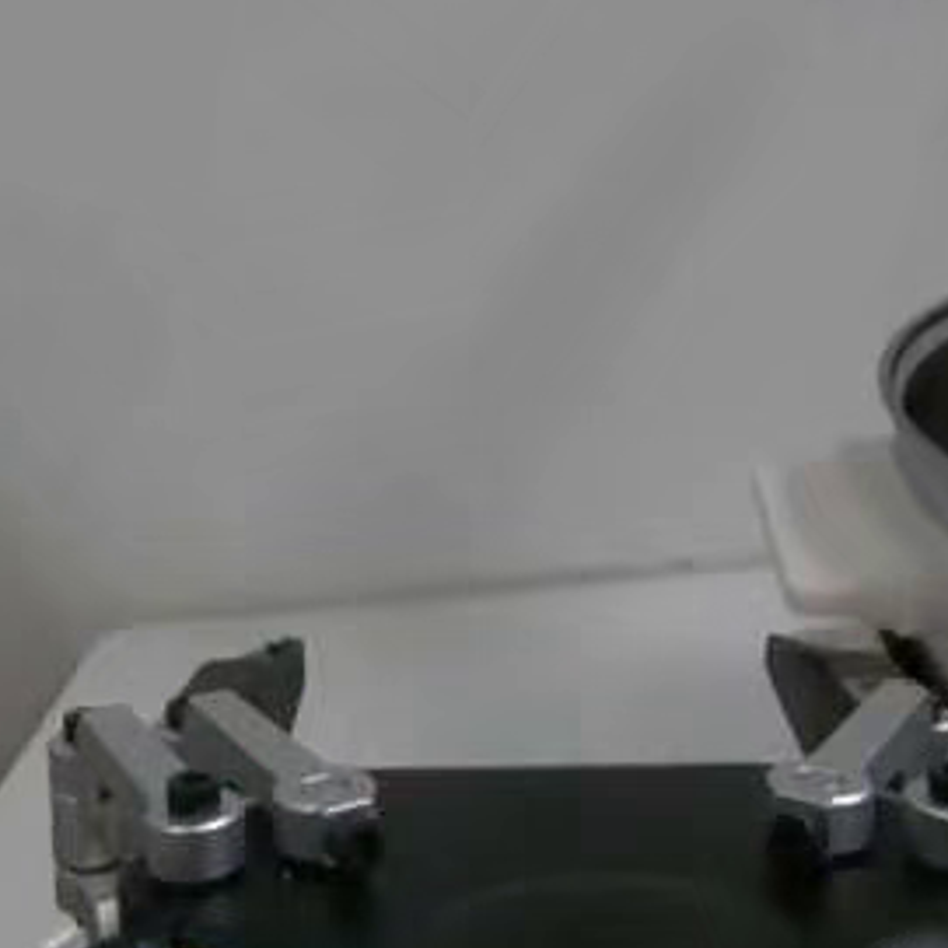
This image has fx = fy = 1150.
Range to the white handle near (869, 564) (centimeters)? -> About 28 cm
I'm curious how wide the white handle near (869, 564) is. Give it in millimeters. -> About 40 mm
